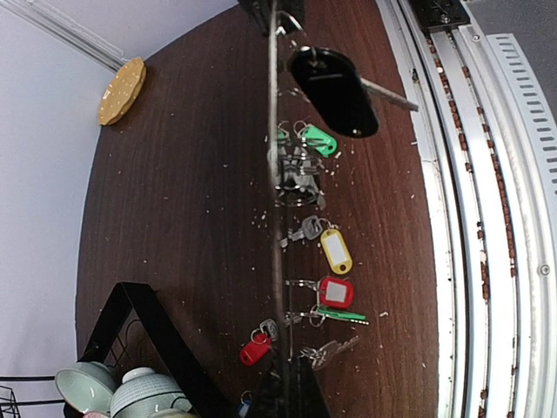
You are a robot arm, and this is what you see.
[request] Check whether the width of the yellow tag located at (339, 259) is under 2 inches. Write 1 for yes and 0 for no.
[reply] 1
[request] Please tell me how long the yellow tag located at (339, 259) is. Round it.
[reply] 2 inches
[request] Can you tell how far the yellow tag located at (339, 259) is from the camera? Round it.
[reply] 11 inches
